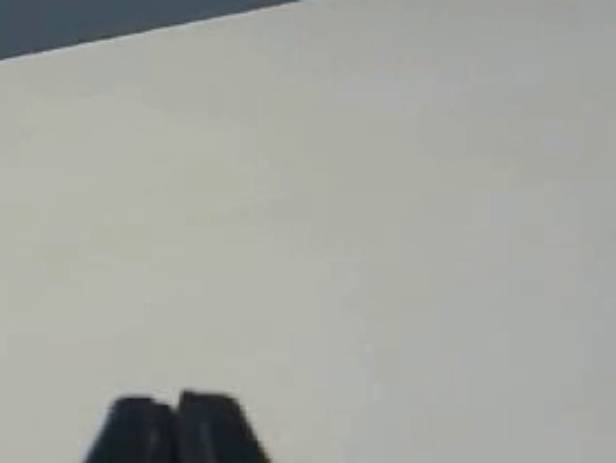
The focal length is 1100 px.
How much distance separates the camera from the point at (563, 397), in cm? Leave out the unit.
41.2

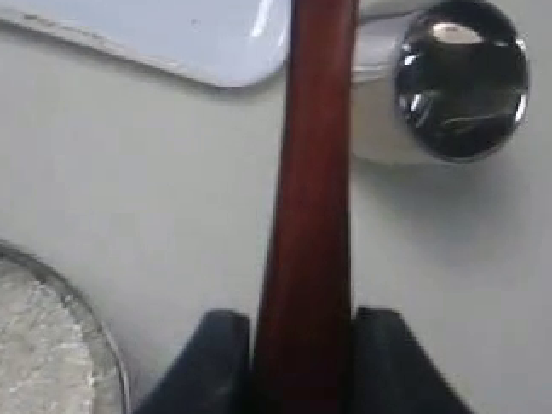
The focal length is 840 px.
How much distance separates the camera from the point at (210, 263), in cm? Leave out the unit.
36.8

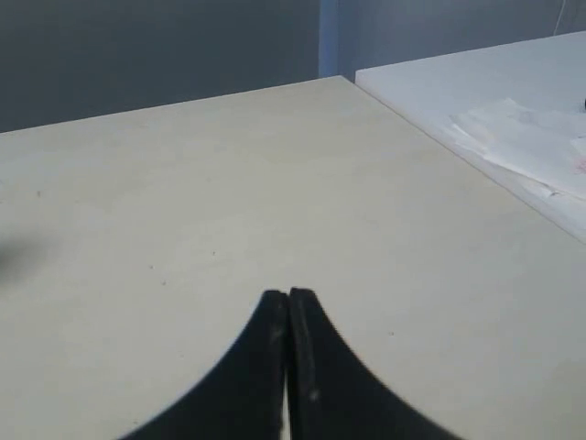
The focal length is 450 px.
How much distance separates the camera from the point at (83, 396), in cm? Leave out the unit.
28.8

